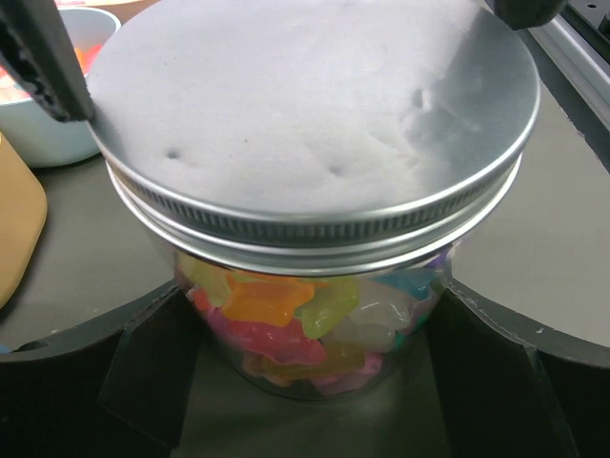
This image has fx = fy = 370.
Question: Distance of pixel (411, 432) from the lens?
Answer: The distance from the camera to pixel (411, 432) is 0.119 metres.

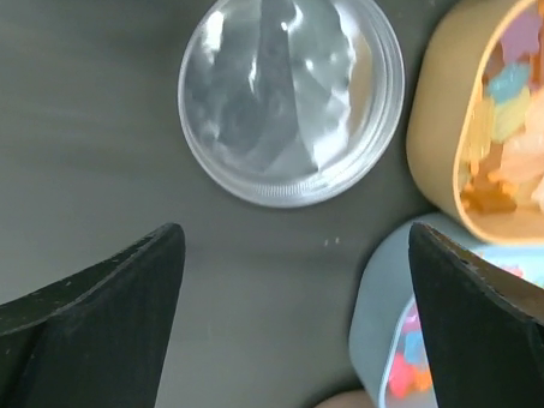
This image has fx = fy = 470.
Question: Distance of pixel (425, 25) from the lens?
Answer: The distance from the camera to pixel (425, 25) is 0.184 metres.

